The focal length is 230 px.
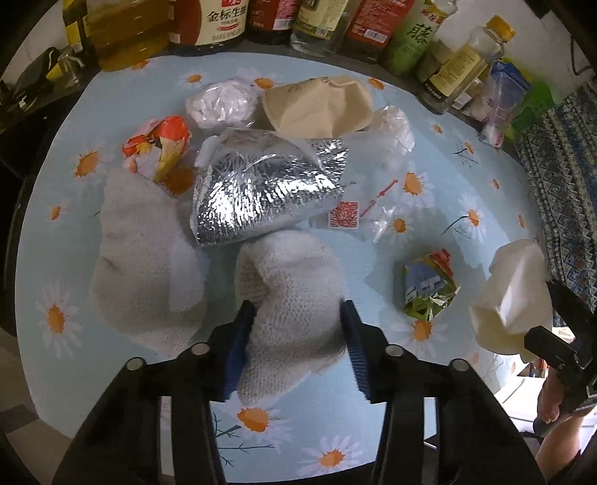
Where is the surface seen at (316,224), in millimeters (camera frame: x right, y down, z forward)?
(12, -18, 164)

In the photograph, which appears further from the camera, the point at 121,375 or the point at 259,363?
the point at 259,363

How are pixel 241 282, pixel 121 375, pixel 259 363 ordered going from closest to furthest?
pixel 121 375 → pixel 259 363 → pixel 241 282

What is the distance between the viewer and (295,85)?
133mm

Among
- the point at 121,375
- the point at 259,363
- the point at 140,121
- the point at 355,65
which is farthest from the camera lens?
the point at 355,65

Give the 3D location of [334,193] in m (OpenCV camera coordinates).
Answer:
(0.019, -0.030, 0.121)

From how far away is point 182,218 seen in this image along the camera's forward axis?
0.358 feet

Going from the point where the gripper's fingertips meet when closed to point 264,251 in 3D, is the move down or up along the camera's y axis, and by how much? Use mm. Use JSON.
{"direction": "up", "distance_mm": 34}

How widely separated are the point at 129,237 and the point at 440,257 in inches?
8.53

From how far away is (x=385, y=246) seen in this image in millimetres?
175

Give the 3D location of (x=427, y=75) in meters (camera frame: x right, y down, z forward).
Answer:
(0.187, -0.254, 0.224)

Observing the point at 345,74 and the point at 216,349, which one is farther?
the point at 345,74

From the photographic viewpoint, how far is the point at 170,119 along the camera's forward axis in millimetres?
116

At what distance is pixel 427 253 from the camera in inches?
7.27

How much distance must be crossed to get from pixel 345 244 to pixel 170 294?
121 mm

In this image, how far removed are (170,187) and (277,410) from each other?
17.4 cm

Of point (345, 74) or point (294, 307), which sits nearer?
point (294, 307)

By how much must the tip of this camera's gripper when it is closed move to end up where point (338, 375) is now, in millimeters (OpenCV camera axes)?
(28, 54, 13)

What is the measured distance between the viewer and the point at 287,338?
0.291 ft

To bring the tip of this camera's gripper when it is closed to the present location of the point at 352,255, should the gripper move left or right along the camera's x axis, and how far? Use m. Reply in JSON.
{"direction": "right", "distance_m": 0.039}

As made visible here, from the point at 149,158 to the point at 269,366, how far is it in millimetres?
133

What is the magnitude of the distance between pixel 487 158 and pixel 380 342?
0.397 metres

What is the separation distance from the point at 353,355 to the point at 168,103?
0.244 metres

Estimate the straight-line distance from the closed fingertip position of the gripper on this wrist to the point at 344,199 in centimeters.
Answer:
7.4

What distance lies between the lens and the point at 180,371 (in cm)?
6.2

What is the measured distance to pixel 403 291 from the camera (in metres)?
0.170

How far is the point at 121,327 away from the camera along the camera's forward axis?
3.42 inches
